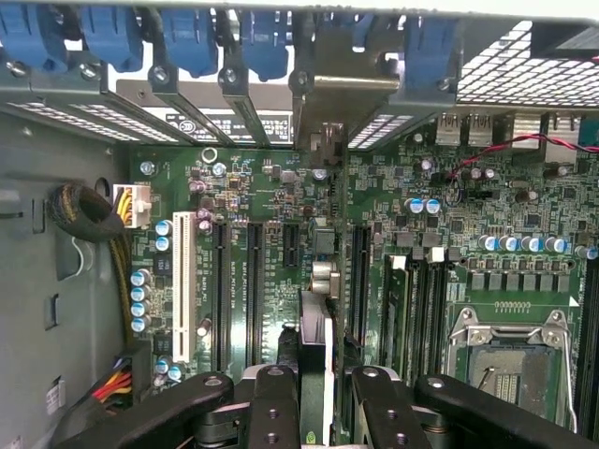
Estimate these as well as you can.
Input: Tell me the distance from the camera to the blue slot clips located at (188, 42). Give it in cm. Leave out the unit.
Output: 9.1
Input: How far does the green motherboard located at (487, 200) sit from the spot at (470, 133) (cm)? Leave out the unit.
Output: 4.4
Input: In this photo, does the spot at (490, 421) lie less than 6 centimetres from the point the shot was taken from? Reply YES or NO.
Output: NO.
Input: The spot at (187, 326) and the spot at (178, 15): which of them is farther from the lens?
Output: spot at (187, 326)
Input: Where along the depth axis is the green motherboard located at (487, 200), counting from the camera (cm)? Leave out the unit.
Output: 21.7
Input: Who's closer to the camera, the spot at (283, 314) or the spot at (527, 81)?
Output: spot at (527, 81)
